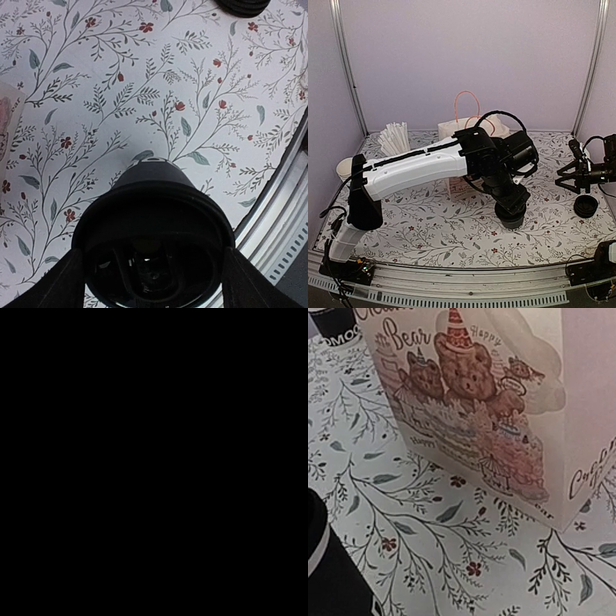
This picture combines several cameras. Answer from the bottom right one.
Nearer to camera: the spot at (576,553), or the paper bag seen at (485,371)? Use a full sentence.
Of the spot at (576,553) and the paper bag seen at (485,371), the one in front from the camera's view is the paper bag seen at (485,371).
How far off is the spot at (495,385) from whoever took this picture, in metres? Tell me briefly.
The depth of the spot at (495,385) is 0.272 metres.
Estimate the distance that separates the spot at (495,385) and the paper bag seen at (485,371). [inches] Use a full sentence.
The paper bag seen at (485,371) lies at a distance from the spot at (495,385) of about 0.5 inches.
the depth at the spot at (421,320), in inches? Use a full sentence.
From the viewpoint of this photo, the spot at (421,320) is 11.3 inches away.
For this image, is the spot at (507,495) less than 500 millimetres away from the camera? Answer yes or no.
yes
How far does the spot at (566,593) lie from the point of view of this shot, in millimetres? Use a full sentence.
From where the picture was taken, the spot at (566,593) is about 297 millimetres away.
